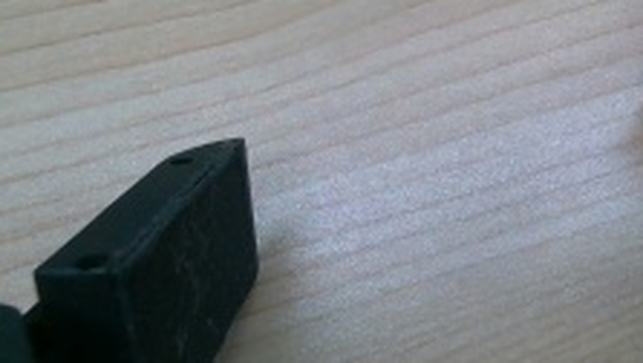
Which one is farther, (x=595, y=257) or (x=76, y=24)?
(x=76, y=24)

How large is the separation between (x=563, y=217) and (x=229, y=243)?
0.180 feet

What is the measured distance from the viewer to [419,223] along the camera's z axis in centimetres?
10.6

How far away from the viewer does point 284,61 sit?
124 mm

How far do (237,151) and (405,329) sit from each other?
0.126ft

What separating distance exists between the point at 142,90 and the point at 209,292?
58 millimetres

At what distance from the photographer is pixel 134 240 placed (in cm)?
6.7

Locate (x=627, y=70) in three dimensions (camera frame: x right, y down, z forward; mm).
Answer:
(58, -21, 111)

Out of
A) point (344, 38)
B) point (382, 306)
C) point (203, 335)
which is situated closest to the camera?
point (203, 335)

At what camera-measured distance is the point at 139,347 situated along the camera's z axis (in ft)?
0.22

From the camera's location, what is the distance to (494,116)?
11.2 cm

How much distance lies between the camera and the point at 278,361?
0.329 feet

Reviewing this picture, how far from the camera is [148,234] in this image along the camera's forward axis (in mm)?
68

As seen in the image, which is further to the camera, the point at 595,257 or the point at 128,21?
the point at 128,21

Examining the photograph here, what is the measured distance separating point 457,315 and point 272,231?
0.111 ft

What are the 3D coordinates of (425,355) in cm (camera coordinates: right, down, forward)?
(1.6, 2.7, 9.7)

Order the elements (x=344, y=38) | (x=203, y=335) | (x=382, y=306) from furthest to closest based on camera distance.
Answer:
1. (x=344, y=38)
2. (x=382, y=306)
3. (x=203, y=335)

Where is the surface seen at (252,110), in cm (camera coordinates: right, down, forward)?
(-1.2, -1.3, 12.0)

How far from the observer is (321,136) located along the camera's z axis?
116 millimetres

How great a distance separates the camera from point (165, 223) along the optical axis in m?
0.07

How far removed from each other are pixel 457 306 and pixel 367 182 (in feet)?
0.09

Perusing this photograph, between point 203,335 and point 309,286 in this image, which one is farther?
point 309,286

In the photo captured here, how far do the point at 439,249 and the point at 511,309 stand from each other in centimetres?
1.5
